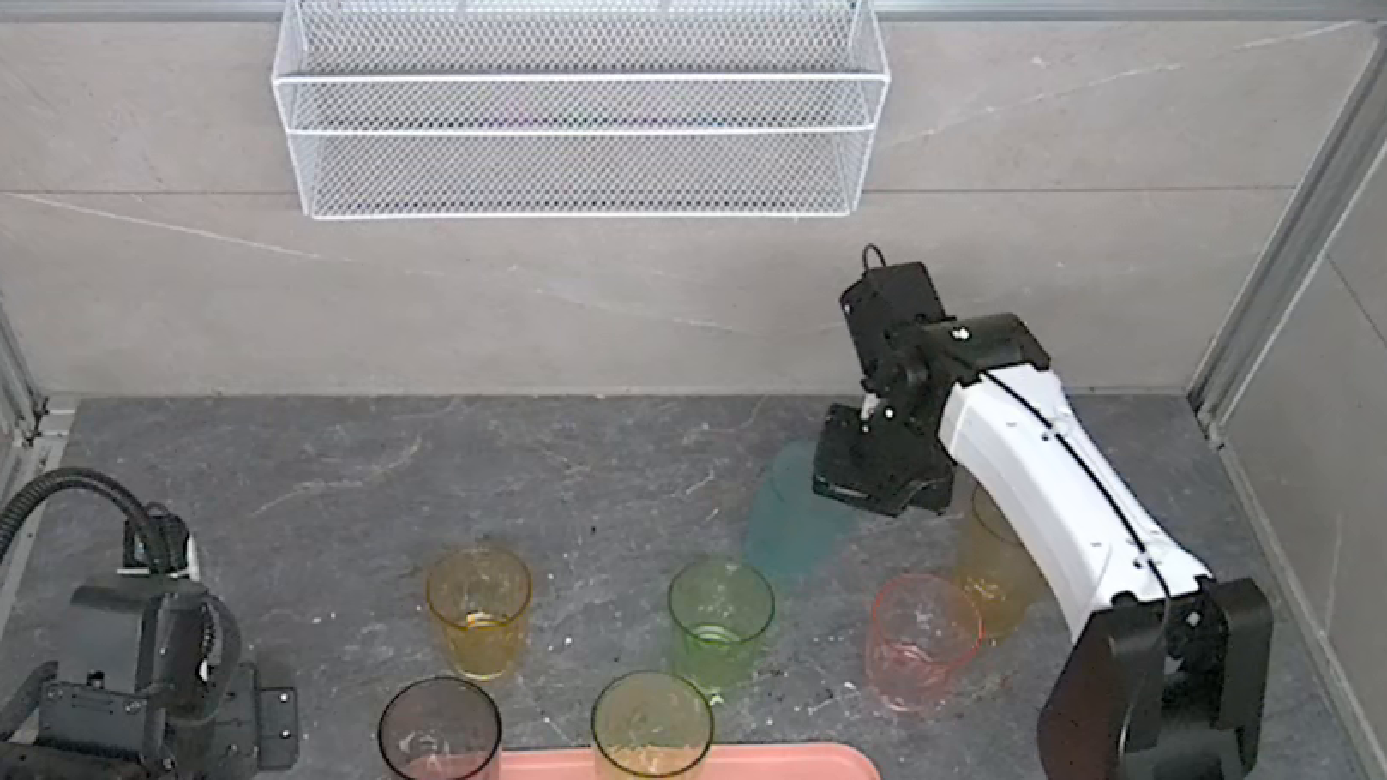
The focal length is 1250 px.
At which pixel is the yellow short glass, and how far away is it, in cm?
(484, 631), 97.2 cm
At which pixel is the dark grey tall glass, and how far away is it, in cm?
(427, 724), 84.3 cm
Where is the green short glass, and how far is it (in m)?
(715, 624), 1.047 m
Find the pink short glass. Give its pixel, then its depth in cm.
(914, 643), 104.1 cm
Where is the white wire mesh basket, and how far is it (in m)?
(633, 120), 0.965 m
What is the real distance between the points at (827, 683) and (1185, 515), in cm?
40.4
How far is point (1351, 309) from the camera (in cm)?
107.5
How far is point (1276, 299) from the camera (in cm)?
114.6
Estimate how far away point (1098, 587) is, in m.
0.64
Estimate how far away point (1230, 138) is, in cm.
106.0
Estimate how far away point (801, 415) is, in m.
1.23
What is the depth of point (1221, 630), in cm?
65.2
